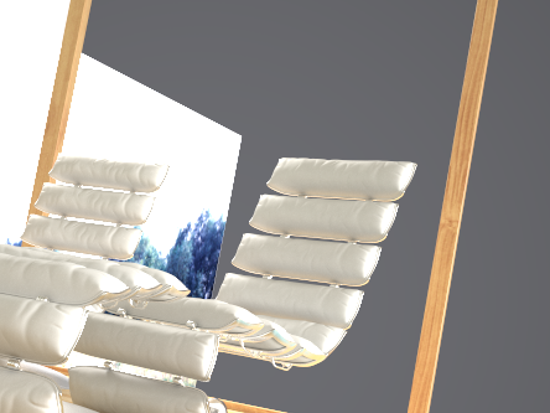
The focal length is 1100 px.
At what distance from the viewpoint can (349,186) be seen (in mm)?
3690

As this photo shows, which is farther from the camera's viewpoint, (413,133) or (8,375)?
(413,133)

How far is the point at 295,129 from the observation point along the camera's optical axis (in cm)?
490

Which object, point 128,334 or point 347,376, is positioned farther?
point 347,376

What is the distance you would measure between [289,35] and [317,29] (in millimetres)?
130

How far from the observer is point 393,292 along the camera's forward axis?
4687mm

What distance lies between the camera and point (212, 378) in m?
4.79

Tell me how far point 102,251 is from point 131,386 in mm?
1458

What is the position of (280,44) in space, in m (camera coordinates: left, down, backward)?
(-0.02, -0.73, -4.98)

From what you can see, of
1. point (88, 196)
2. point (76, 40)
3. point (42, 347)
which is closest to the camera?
point (42, 347)

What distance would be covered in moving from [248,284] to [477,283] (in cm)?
135

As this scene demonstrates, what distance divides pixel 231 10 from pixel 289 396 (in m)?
1.76

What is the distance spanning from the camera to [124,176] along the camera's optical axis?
15.0 feet

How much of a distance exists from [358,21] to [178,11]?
0.84 m

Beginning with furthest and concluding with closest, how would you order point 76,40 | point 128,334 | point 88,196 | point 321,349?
point 76,40 > point 88,196 > point 321,349 > point 128,334

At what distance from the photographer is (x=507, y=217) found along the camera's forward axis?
4636 millimetres

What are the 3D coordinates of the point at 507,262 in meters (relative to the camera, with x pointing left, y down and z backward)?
(-0.95, 0.23, -4.61)

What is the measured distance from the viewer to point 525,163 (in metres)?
4.66

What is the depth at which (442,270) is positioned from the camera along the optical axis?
4635mm

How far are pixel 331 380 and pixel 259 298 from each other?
3.97 ft

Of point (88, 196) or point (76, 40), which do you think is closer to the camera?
point (88, 196)

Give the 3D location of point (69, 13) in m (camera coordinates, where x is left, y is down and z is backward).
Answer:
(0.98, -0.92, -5.21)

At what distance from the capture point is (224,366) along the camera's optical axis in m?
4.79
